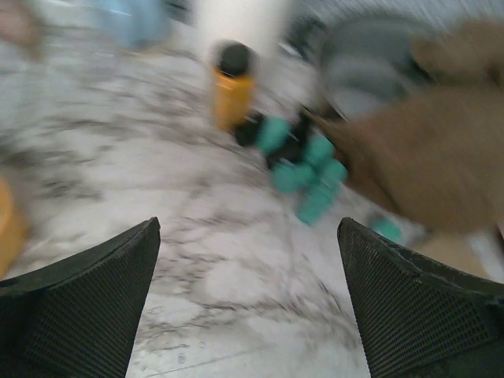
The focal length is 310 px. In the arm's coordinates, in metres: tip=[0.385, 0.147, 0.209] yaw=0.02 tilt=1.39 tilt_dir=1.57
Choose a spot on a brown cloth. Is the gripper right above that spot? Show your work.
Brown cloth: pixel (424, 157)
Where the gripper would land: (221, 299)
Error right in the picture: about 0.200 m
Error up in the picture: about 0.131 m
Picture right, in the arm's axes = (cos(yaw), sin(yaw)) = (cos(0.02), sin(0.02)) = (1.000, 0.020)
Picture up, in the arm's axes = (-sin(yaw), cos(yaw)) = (-0.020, 1.000)
Move = error right * picture right + error up * picture up = 0.200 * (1.000, 0.020) + 0.131 * (-0.020, 1.000) = (0.197, 0.135) m
Goal = tip + move = (0.385, 0.147) + (0.197, 0.135) = (0.582, 0.282) m
Distance to move = sqrt(0.197^2 + 0.135^2) = 0.239 m
Lined up (within 0.02 m)? 0.239 >= 0.02, so no
